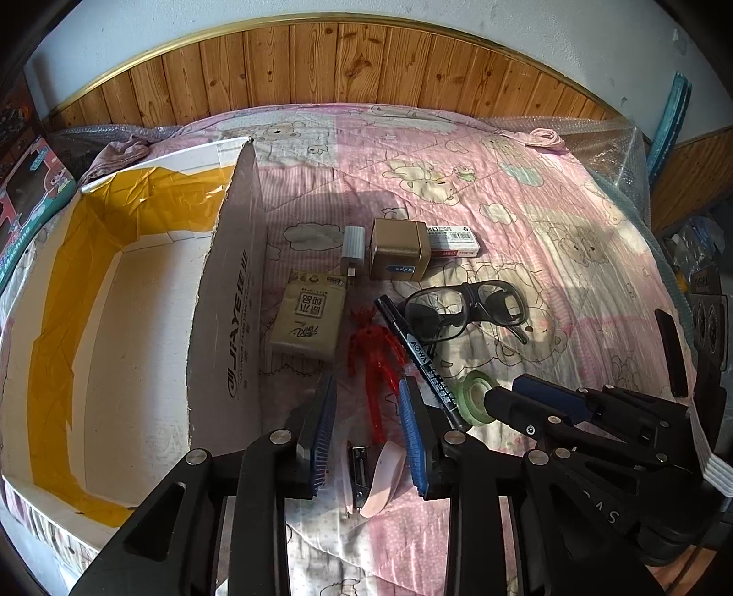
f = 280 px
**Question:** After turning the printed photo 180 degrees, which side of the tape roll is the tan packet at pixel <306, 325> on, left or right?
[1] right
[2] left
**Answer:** 1

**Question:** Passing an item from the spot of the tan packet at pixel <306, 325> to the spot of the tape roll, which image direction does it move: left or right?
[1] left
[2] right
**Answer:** 2

